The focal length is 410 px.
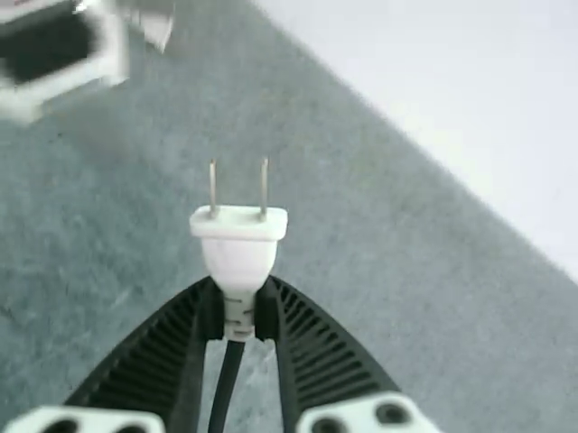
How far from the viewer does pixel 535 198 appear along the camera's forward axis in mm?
427

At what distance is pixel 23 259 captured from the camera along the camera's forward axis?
9.08 inches

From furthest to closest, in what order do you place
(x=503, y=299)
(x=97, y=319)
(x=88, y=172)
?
1. (x=503, y=299)
2. (x=88, y=172)
3. (x=97, y=319)

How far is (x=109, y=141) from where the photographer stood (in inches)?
12.04

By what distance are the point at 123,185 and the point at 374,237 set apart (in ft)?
0.667

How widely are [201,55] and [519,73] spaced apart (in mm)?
303

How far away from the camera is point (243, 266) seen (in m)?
0.118

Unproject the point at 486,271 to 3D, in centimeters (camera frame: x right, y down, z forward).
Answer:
(18.8, 5.4, 38.2)

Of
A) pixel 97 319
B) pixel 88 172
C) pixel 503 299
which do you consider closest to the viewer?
pixel 97 319

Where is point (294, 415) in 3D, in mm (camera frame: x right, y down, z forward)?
(2, 39, 80)

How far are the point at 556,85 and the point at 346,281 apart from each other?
10.69 inches

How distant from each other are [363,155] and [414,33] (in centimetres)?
13.5

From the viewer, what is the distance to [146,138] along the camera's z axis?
0.318 meters

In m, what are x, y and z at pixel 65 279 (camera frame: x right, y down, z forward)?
(-0.123, 0.038, 0.233)

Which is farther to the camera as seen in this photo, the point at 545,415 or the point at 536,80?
the point at 536,80

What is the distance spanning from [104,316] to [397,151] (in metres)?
0.324

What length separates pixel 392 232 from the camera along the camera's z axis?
36.3 cm

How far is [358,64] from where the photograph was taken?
1.507 feet

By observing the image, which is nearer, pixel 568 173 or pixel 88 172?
pixel 88 172

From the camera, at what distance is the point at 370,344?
0.287 m

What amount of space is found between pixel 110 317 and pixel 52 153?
0.416ft

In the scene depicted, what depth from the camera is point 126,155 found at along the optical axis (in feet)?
0.994

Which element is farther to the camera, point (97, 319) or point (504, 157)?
point (504, 157)
